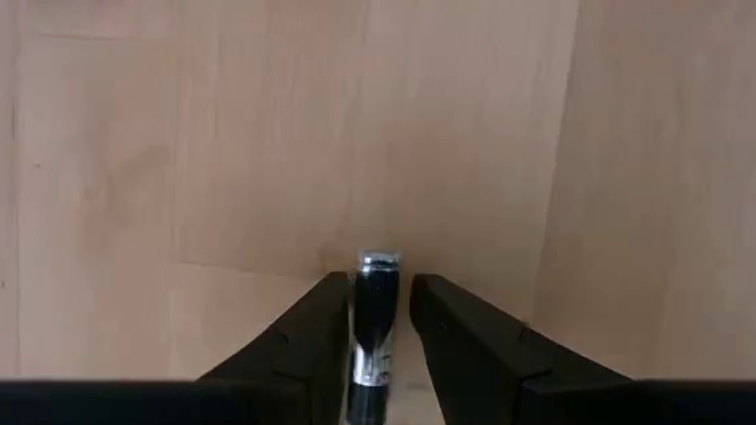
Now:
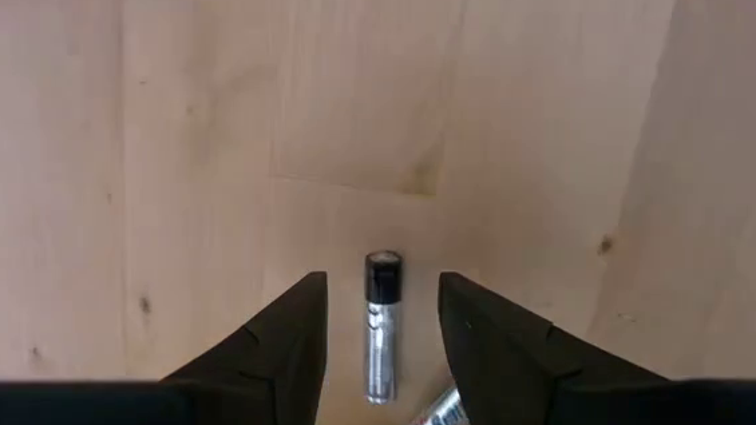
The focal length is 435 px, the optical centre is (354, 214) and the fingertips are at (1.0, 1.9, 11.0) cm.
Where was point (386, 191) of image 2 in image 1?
[289, 276]
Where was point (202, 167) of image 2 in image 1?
[101, 252]
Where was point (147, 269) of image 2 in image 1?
[43, 358]
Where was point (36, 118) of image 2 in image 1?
out of view
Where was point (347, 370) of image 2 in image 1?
out of view
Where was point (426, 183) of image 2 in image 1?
[329, 268]
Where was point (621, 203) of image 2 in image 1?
[536, 284]
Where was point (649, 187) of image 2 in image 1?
[565, 266]
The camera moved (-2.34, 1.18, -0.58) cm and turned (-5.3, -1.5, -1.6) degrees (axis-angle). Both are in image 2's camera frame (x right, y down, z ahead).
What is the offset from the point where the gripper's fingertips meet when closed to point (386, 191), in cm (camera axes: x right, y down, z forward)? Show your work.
Match in image 1: (289, 276)
Lens distortion: small
With the camera's turn undone = (289, 276) rotated by (5.3, 1.5, 1.6) degrees = (300, 234)
Shift in x = 300 − 386 = -86 px
Pixels from centre = 300 − 354 = -54 px
Depth = (focal length × move right − pixels from centre × move ahead) ÷ shift = (435 × (-2.34) − (-54) × (-0.58)) ÷ (-86) = (-1017.9 − 31.32) ÷ (-86) = -1049.22 ÷ (-86) = 12.2 cm
Right of the camera = (x − centre x) × depth ÷ focal length = (386 − 354) × 12.2 ÷ 435 = 0.9 cm
Down from the camera = (y − centre y) × depth ÷ focal length = (191 − 214) × 12.2 ÷ 435 = -0.6 cm
Offset = (right, down, depth) − fingertips = (0.9, -0.6, 12.2) − (1.0, 1.9, 11.0) = (-0.1, -2.5, 1.2) cm
Between the fingers? no
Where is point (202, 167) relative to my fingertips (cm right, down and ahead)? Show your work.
Match in image 1: (101, 252)
Lens distortion: small
With the camera's turn undone = (101, 252) rotated by (5.3, 1.5, 1.6) degrees = (116, 205)
Shift in x = 116 − 202 = -86 px
Pixels from centre = 116 − 354 = -238 px
Depth = (focal length × move right − pixels from centre × move ahead) ÷ shift = (435 × (-2.34) − (-238) × (-0.58)) ÷ (-86) = (-1017.9 − 138.04) ÷ (-86) = -1155.94 ÷ (-86) = 13.4 cm
Right of the camera = (x − centre x) × depth ÷ focal length = (202 − 354) × 13.4 ÷ 435 = -4.7 cm
Down from the camera = (y − centre y) × depth ÷ focal length = (167 − 214) × 13.4 ÷ 435 = -1.4 cm
Offset = (right, down, depth) − fingertips = (-4.7, -1.4, 13.4) − (1.0, 1.9, 11.0) = (-5.7, -3.3, 2.4) cm
Between the fingers? no
